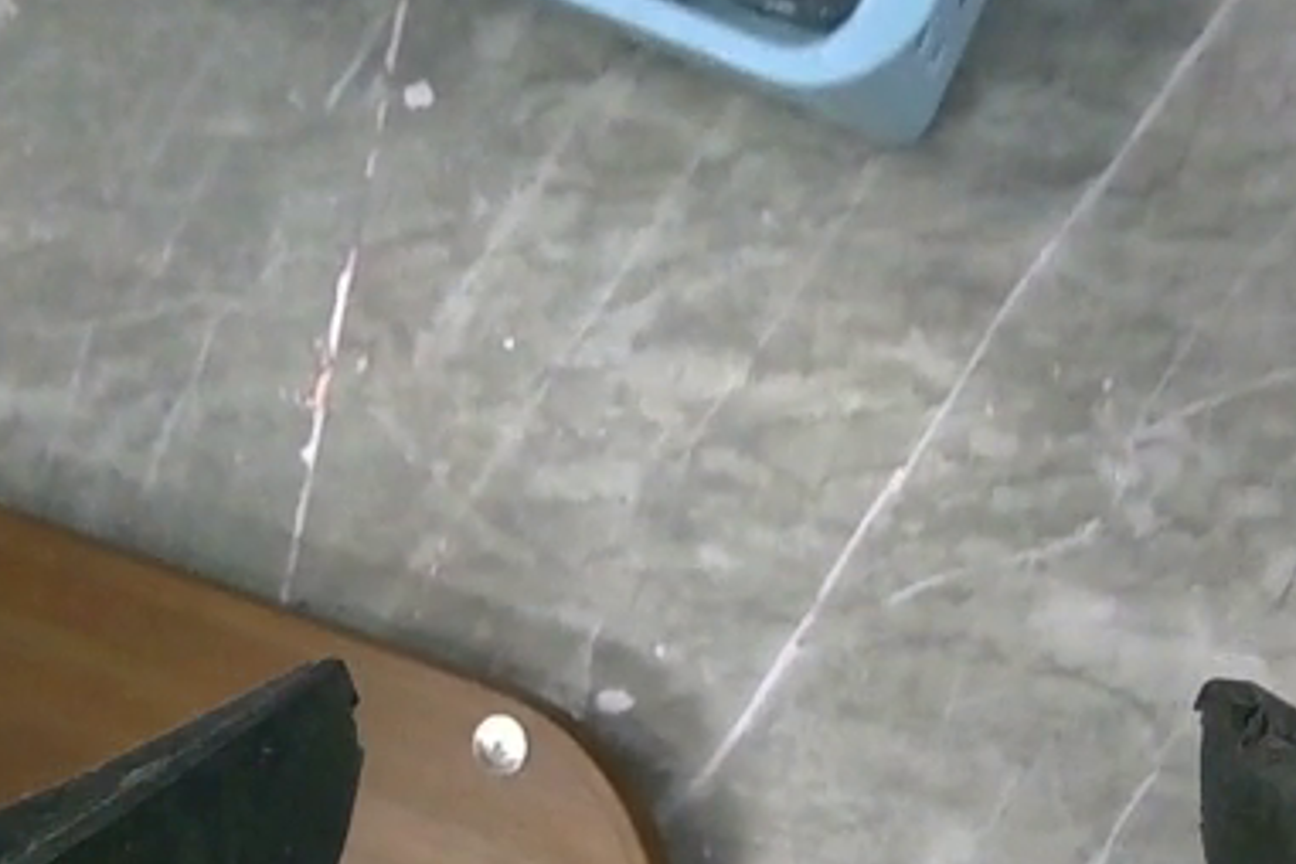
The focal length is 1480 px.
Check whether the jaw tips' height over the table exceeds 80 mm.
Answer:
yes
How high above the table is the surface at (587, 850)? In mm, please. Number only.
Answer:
27
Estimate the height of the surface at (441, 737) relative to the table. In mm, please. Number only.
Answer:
27
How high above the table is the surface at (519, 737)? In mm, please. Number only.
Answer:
27
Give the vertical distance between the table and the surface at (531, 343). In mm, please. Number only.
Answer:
0
